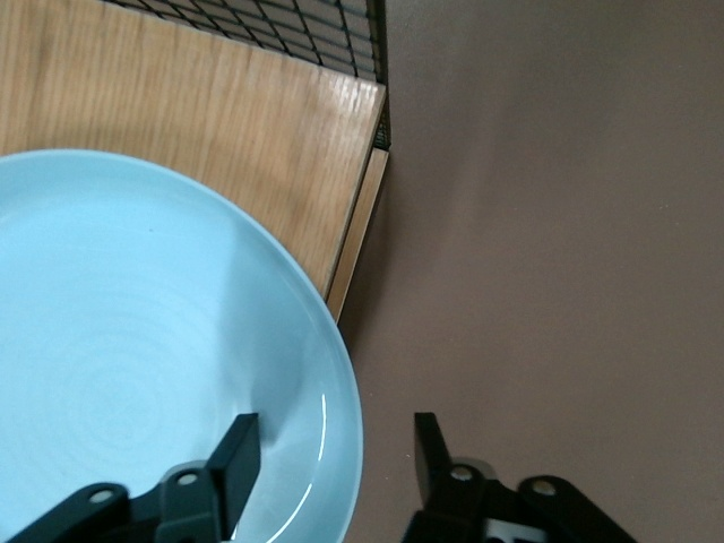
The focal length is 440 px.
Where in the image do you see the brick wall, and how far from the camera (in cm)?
I'd need a view that shows the brick wall, and this one doesn't.
